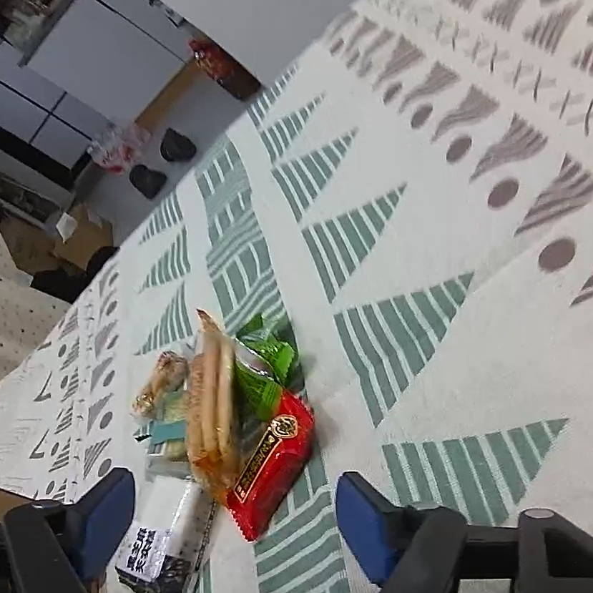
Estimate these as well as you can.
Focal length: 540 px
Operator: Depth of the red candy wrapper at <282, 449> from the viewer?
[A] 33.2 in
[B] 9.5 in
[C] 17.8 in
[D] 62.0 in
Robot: B
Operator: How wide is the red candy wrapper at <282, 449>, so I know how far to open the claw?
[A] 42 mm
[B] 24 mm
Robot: B
